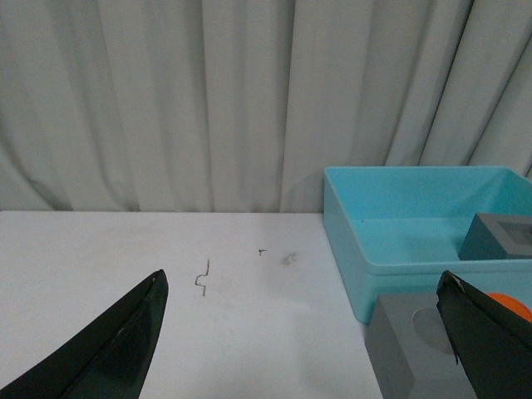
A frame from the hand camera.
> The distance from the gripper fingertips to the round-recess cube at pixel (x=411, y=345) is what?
23.3 cm.
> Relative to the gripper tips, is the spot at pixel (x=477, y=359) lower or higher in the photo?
Lower.
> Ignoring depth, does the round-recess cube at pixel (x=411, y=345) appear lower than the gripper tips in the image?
Yes.
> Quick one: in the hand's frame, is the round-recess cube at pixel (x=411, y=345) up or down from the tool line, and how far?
Down 17.4 cm.
